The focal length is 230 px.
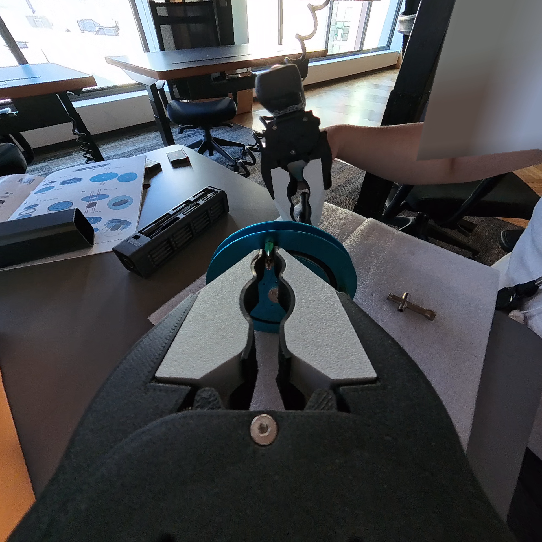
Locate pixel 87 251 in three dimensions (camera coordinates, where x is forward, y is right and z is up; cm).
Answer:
(31.7, -25.6, 2.7)

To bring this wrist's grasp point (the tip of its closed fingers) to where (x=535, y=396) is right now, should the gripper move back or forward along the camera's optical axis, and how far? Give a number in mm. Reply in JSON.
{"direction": "forward", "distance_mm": 34}

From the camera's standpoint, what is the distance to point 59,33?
7.068ft

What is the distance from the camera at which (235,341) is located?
75 mm

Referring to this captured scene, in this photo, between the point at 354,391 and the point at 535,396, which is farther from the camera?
the point at 535,396

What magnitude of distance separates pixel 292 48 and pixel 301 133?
1.78 m

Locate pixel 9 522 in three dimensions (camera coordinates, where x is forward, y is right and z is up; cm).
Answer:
(13.0, -15.0, -14.4)

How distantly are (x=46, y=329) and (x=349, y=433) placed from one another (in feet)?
1.04

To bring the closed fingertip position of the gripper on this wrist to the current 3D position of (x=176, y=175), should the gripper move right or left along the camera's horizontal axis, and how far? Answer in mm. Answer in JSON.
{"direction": "left", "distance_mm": 195}

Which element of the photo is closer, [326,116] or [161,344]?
[161,344]

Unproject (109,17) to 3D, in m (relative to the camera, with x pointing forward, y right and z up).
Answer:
(2.303, -1.639, 2.569)

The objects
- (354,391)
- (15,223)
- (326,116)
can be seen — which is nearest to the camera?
(354,391)

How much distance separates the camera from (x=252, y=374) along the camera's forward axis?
201 mm

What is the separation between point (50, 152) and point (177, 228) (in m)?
3.16

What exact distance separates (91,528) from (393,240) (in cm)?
35.3

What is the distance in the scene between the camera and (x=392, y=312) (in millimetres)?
239

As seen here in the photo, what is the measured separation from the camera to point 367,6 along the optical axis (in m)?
4.15

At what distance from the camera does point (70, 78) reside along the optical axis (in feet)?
2.83

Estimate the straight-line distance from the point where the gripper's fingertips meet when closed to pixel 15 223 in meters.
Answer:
0.35

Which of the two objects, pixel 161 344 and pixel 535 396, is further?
pixel 535 396

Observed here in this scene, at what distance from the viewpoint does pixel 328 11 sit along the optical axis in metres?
3.77

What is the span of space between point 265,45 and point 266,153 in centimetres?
198.1

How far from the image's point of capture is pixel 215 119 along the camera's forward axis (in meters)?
1.71

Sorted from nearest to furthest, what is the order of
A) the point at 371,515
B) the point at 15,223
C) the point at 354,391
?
the point at 371,515 < the point at 354,391 < the point at 15,223

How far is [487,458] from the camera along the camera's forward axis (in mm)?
161

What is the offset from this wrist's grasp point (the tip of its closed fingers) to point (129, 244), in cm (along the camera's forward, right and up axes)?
(11.3, -16.5, 1.7)

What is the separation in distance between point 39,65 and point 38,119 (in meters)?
0.50
